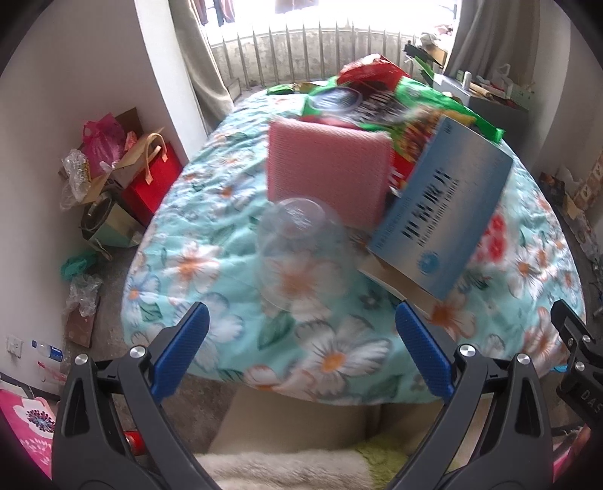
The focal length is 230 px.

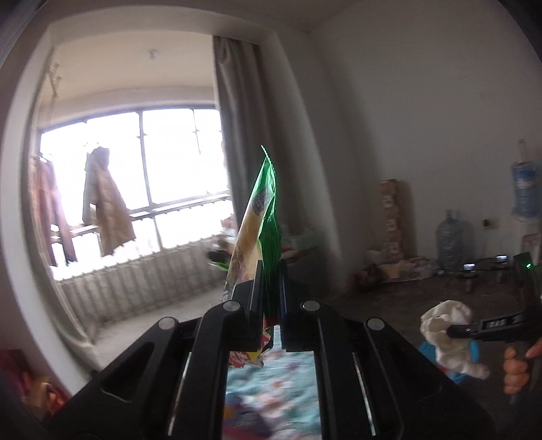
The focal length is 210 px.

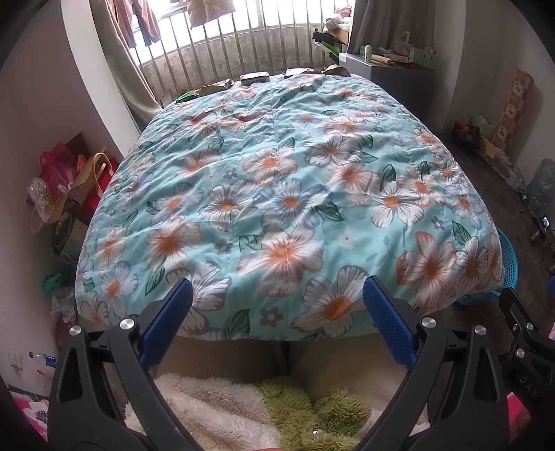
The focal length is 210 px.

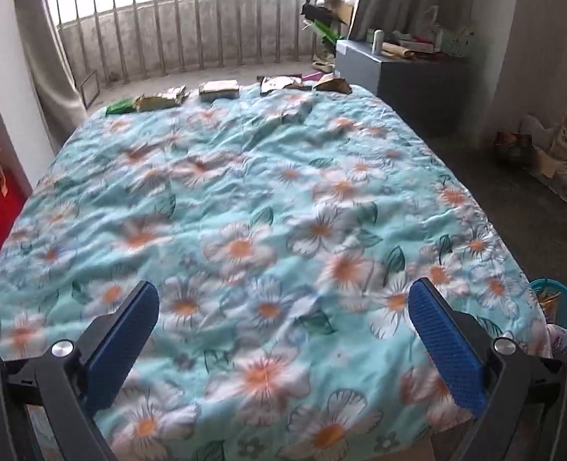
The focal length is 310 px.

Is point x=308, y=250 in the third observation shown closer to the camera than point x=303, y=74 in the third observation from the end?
yes
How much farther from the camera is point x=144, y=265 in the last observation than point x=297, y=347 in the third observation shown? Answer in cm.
6.3 centimeters
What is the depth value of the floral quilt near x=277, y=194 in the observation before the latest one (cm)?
~22.2 centimeters
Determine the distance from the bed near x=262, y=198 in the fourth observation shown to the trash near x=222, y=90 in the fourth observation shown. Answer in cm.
~30.7 centimeters
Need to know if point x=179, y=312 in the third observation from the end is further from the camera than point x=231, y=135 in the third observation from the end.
yes
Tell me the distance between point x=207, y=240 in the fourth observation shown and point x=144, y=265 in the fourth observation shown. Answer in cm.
~6.5 centimeters
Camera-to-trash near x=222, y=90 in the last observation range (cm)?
~52.9 centimeters
